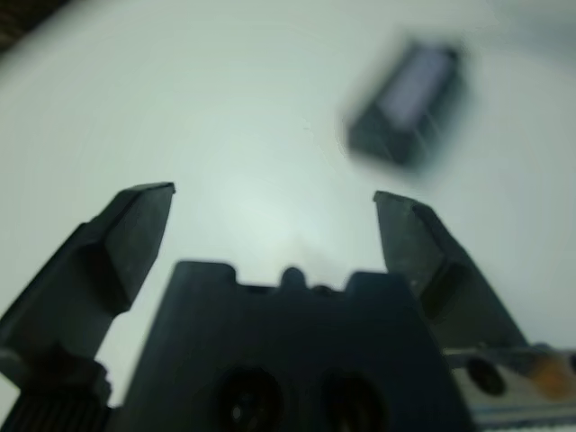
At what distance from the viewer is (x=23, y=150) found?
0.306 m

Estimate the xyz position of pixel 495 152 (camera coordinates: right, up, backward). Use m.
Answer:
(0.158, 0.046, -0.187)

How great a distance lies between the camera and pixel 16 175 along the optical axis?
0.940ft

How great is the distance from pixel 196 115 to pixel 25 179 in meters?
0.196

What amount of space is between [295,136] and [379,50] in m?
0.130

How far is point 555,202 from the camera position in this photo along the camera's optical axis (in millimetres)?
162

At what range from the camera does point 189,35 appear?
13.86 inches

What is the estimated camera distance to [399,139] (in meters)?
0.182

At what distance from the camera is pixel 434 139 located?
197mm

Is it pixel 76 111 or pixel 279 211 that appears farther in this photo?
pixel 76 111

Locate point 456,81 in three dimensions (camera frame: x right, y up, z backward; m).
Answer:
(0.142, 0.105, -0.203)

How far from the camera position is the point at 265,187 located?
8.38 inches

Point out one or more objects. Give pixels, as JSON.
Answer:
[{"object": "box", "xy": [405, 103]}]

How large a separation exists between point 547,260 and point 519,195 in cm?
4.4

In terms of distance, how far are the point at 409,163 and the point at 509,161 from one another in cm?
6.7

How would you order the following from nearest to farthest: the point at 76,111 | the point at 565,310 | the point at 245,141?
the point at 565,310 < the point at 245,141 < the point at 76,111

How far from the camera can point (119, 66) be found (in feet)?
1.155

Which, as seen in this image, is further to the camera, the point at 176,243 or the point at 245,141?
the point at 245,141
